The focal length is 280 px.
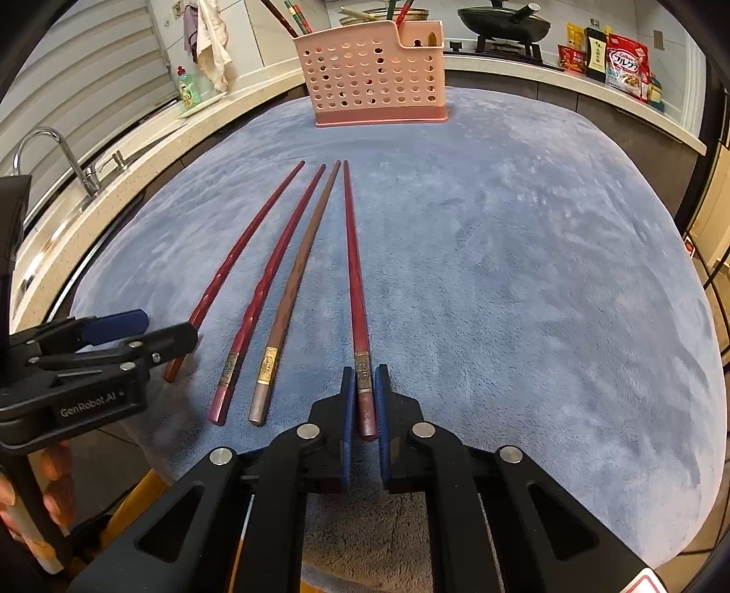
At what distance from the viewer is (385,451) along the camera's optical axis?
0.07 meters

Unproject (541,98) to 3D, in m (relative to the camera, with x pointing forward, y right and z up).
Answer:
(0.489, 0.468, 0.556)

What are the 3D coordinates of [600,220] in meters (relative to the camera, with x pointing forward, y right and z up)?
(0.162, 0.190, 0.070)

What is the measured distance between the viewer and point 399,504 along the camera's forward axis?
9.2cm

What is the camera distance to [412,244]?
172mm

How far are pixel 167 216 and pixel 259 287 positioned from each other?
0.22 meters

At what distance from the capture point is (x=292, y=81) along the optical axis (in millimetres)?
607

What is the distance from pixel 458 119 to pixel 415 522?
0.40m

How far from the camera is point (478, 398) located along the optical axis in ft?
0.37

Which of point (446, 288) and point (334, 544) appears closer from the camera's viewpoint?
point (334, 544)

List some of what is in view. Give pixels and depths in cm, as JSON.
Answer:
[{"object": "pink perforated utensil basket", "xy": [374, 77], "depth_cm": 26.3}, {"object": "brown chopstick", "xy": [301, 269], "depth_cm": 17.1}, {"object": "table", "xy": [525, 283], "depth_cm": 14.2}, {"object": "red chopstick", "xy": [269, 278], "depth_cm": 17.1}]

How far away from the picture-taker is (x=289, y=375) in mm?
133

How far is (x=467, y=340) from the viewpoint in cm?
13.0

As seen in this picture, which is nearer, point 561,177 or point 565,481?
point 565,481

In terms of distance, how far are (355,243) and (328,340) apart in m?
0.07

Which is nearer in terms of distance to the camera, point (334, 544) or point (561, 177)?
point (334, 544)

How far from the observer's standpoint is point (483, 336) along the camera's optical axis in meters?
0.13

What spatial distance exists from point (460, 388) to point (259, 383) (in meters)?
0.09
